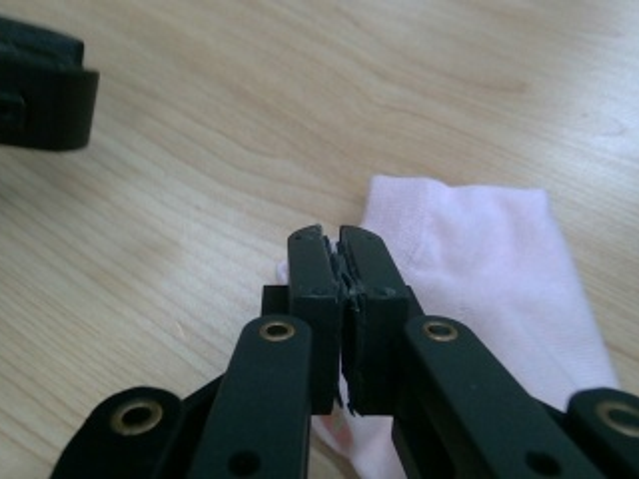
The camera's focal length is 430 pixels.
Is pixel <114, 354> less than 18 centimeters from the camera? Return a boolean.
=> true
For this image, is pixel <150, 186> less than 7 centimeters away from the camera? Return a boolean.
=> false
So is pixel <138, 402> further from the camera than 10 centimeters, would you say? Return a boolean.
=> false
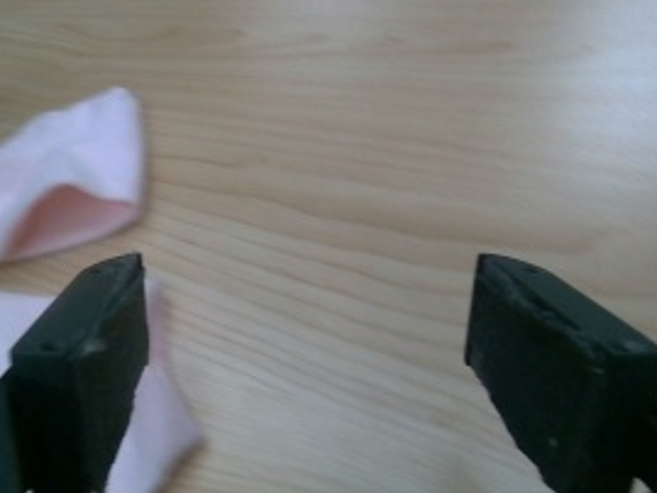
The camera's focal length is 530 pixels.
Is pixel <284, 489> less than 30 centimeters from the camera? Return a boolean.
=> true
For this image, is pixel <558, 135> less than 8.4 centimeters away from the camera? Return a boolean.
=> false
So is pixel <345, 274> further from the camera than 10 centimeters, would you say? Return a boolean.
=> true
